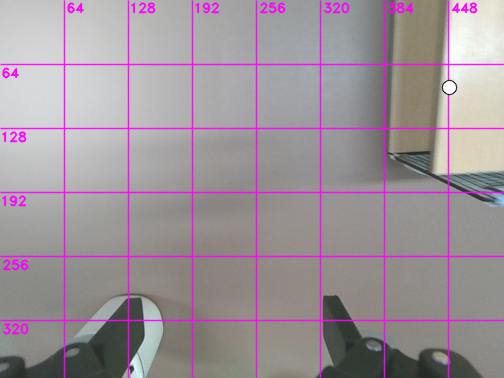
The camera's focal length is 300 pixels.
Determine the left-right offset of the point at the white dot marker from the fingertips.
right 22.6 cm
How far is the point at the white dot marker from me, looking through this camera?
33.7 cm
